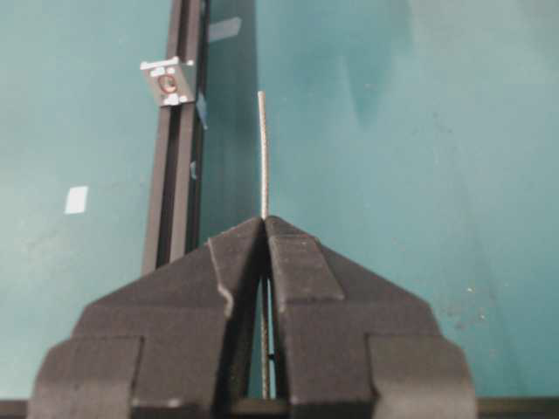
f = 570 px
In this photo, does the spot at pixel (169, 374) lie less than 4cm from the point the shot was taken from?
no
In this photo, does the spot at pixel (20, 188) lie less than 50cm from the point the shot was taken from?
yes
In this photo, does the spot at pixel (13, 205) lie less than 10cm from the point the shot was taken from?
no
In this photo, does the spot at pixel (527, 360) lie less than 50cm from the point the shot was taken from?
yes
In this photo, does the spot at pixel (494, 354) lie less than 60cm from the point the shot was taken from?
yes
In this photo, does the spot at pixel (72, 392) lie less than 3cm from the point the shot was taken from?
no
